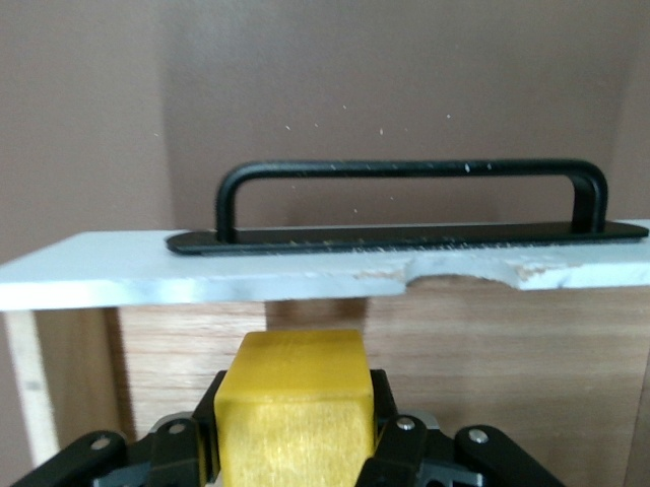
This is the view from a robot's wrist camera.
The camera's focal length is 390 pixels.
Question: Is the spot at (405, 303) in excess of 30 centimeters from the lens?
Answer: Nope.

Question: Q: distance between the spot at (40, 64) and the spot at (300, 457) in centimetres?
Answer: 29.7 centimeters.

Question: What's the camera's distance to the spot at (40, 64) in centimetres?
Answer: 26.1 centimeters.

